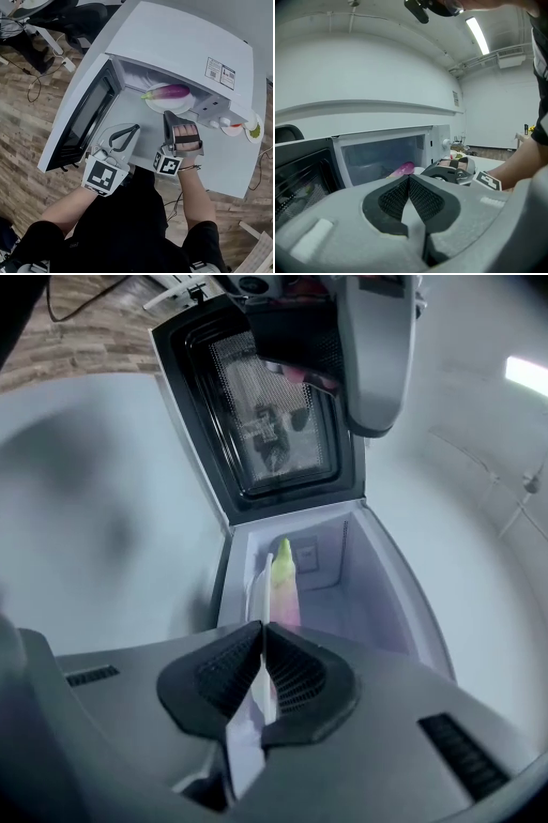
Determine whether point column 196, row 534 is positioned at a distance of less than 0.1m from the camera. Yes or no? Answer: no
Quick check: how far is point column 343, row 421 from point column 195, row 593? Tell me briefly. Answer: approx 0.296m
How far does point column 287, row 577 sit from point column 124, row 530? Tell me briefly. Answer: ~0.154m
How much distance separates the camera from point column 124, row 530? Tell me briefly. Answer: 0.107m, roughly.
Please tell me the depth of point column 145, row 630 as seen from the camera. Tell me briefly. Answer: Close to 0.109m.
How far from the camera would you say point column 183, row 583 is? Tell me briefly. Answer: 0.170m, roughly.
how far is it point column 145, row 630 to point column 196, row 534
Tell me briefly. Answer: Close to 0.137m.
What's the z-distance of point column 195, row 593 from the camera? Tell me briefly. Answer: Roughly 0.186m from the viewpoint.
